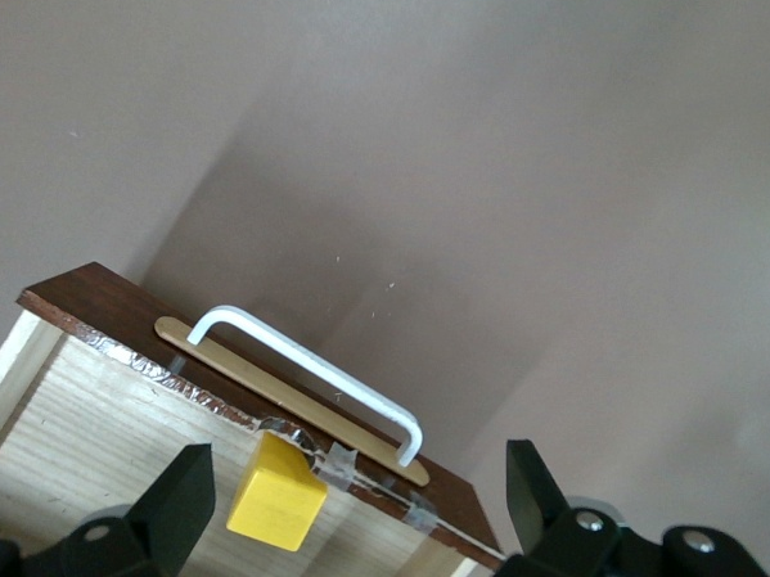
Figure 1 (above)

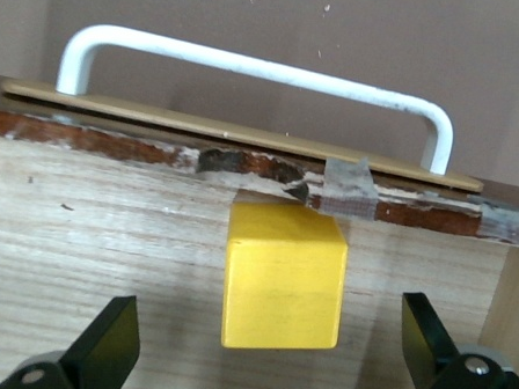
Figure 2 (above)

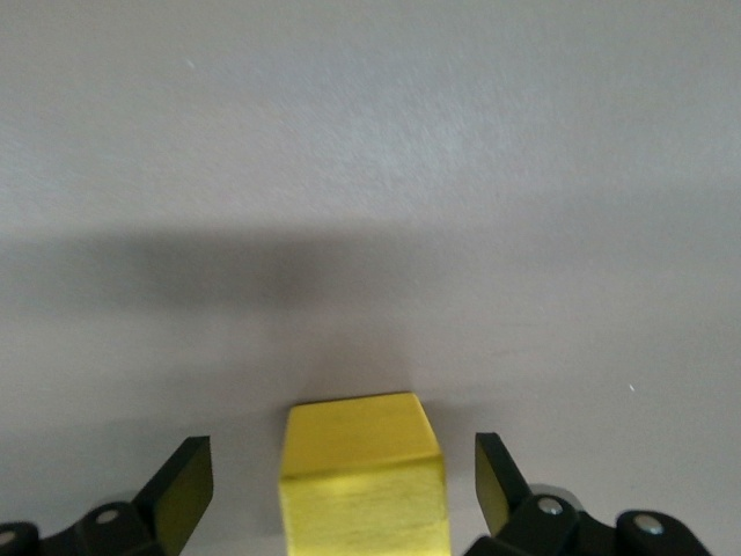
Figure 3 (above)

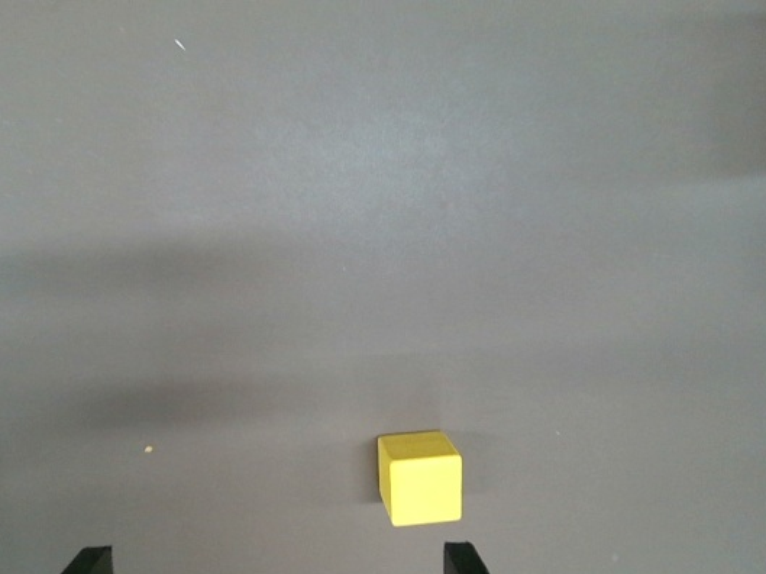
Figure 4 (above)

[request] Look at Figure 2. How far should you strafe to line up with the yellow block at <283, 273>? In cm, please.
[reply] right by 0.4cm
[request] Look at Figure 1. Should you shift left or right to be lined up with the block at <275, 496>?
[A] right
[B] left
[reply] B
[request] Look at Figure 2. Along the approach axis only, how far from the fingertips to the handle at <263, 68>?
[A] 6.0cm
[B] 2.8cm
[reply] B
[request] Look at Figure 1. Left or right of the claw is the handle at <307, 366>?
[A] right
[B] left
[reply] B
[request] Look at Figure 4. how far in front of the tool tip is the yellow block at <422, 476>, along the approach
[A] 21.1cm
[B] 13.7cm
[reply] A
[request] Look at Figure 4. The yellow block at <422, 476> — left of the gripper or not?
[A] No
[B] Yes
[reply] A
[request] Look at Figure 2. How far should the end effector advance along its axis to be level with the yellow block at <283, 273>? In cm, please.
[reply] 1.4cm
